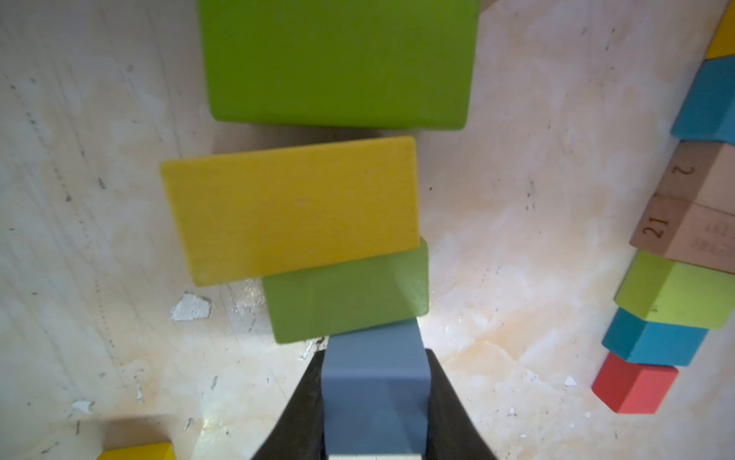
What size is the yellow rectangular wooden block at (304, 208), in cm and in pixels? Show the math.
Real size ≈ 5.9 cm
Edges: (177, 224), (417, 194)
Size in pixels = √((417 − 177)² + (224 − 194)²) = 242 px
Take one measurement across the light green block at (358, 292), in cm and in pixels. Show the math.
Real size ≈ 4.9 cm
Edges: (269, 314), (428, 275)
Size in pixels = √((428 − 269)² + (314 − 275)²) = 164 px
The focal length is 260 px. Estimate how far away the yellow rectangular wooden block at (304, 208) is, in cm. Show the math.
Depth = focal length × real size ÷ size in pixels = 260 × 5.9 ÷ 242 = 6.3 cm
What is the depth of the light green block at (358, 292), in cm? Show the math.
Depth = focal length × real size ÷ size in pixels = 260 × 4.9 ÷ 164 = 7.8 cm
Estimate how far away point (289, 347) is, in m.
0.108
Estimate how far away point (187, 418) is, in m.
0.107
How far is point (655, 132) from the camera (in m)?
0.115
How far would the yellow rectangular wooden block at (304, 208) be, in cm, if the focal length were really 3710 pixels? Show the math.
Depth = focal length × real size ÷ size in pixels = 3710 × 5.9 ÷ 242 = 90.5 cm
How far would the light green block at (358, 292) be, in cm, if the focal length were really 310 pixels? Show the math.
Depth = focal length × real size ÷ size in pixels = 310 × 4.9 ÷ 164 = 9.3 cm
